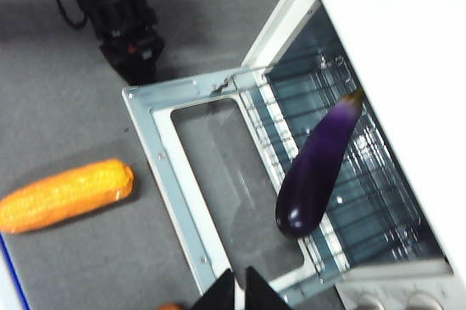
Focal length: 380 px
**For a vector drawn from the eggplant located at (316, 168) to the oven located at (418, 62) in image coordinates, does its horizontal component point left or right? Answer in JSON.**
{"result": "right"}

**If a pointer landed on the oven located at (418, 62) when it was meant for the eggplant located at (316, 168), which direction would correct it, left or right? Answer in JSON.**
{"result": "left"}

**If a loop walks image rows from top to bottom, which of the oven located at (418, 62) or the eggplant located at (316, 168) does it hit last? Answer in JSON.**
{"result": "the eggplant"}

